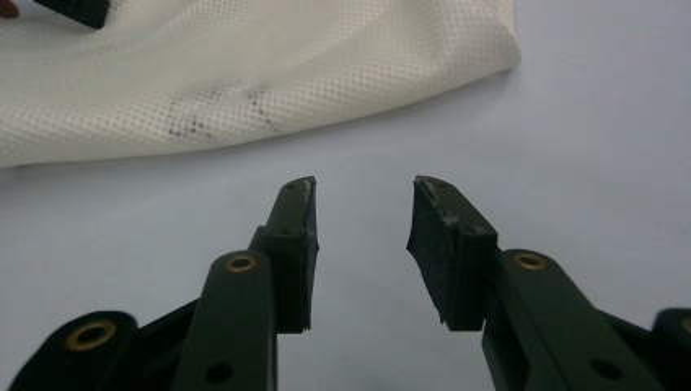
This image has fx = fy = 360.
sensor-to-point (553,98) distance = 20.3 centimeters
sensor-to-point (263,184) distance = 19.4 centimeters
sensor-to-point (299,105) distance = 20.0 centimeters
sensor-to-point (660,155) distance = 17.7 centimeters
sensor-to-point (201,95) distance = 21.4 centimeters
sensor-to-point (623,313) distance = 14.2 centimeters
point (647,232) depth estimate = 15.8 centimeters
